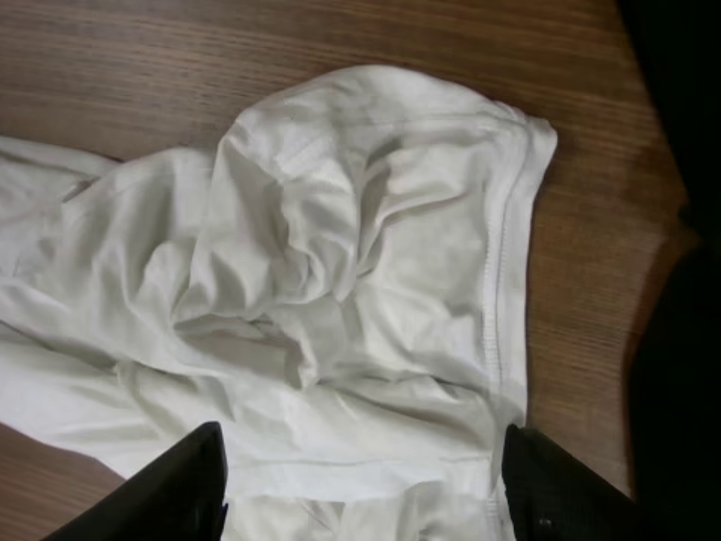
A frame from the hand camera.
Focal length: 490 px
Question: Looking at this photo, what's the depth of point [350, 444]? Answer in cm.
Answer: 23.7 centimeters

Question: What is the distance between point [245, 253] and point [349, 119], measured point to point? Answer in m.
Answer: 0.075 meters

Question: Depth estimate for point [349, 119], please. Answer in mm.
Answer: 213 millimeters

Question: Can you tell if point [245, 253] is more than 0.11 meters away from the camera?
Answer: Yep

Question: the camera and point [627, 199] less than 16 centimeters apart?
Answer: Nope

